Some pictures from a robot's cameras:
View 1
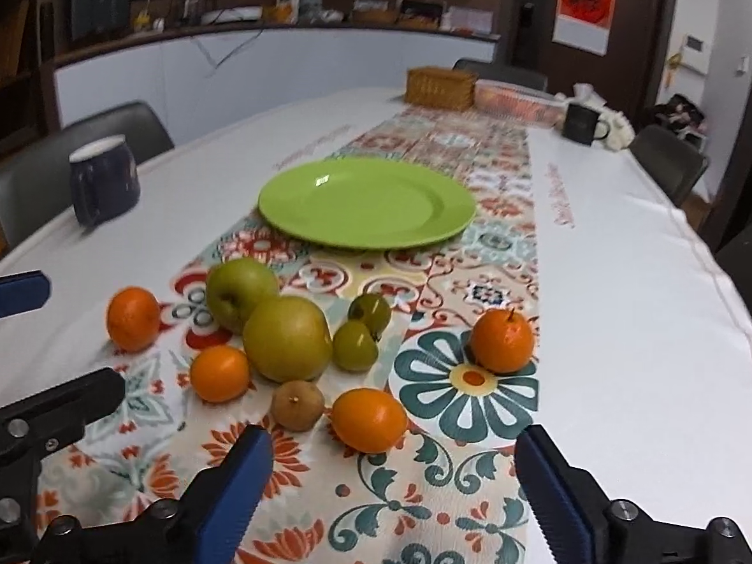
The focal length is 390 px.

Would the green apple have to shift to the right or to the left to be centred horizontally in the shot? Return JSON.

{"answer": "right"}

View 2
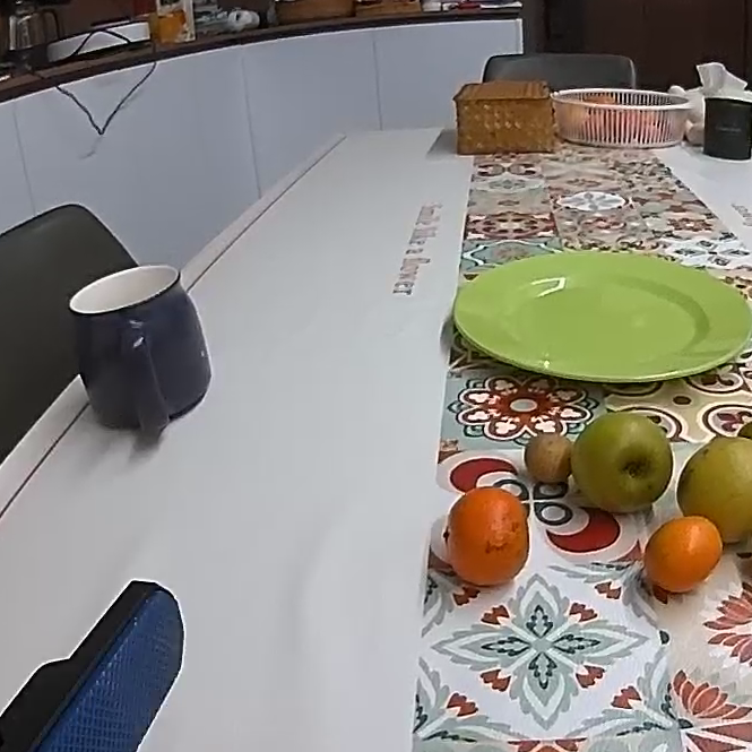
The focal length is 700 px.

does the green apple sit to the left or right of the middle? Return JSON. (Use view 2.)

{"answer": "right"}

